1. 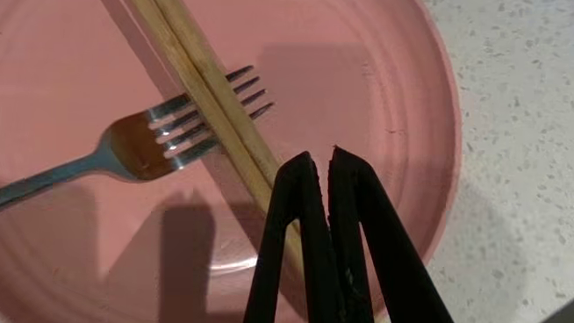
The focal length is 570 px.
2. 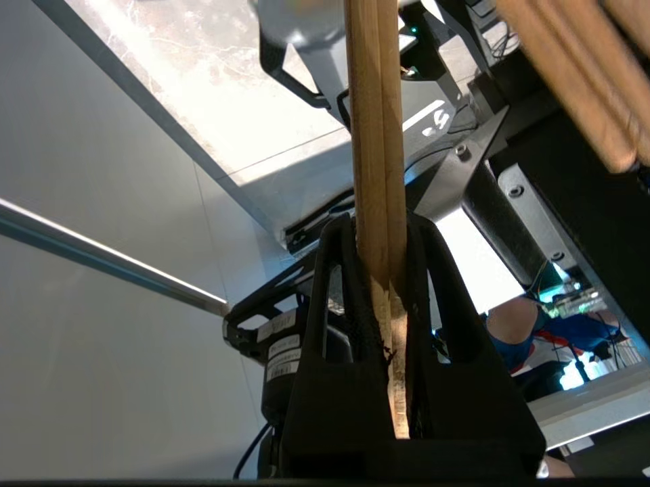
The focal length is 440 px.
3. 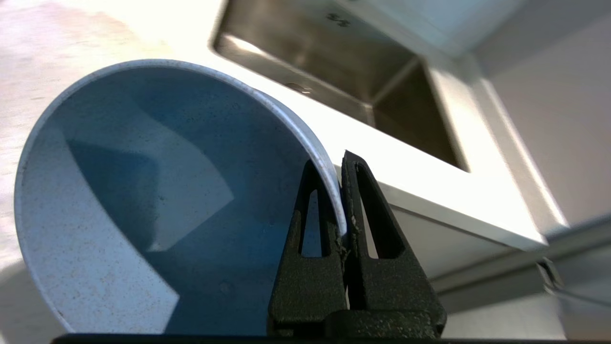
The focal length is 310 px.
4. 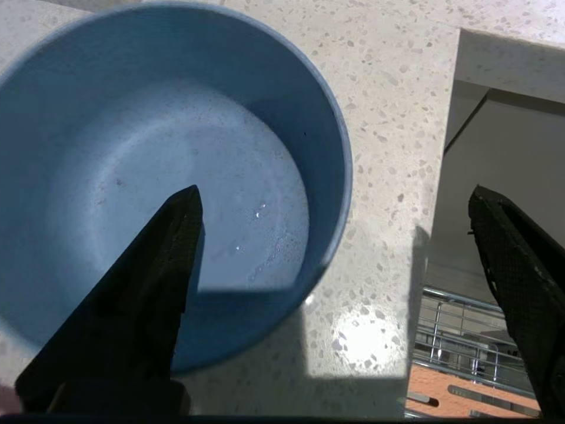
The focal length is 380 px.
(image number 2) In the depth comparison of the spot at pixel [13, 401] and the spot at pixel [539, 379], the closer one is the spot at pixel [13, 401].
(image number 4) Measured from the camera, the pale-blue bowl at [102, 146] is 170 millimetres away.
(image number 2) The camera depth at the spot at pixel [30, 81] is 526 millimetres.
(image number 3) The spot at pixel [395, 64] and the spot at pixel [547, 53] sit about 325 millimetres from each other.
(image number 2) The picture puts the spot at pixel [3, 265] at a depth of 375 millimetres.
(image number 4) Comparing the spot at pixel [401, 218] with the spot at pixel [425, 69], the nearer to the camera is the spot at pixel [401, 218].
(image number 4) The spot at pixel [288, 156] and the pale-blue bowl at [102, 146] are 81 millimetres apart.
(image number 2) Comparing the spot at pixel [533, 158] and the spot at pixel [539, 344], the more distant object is the spot at pixel [539, 344].
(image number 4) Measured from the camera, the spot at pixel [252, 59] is 148 millimetres away.
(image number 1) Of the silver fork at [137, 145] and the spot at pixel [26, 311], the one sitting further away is the silver fork at [137, 145].
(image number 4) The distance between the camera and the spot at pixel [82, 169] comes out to 166 millimetres.
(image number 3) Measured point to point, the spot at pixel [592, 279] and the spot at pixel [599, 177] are 185 millimetres apart.
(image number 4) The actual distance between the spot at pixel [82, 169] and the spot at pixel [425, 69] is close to 171 millimetres.
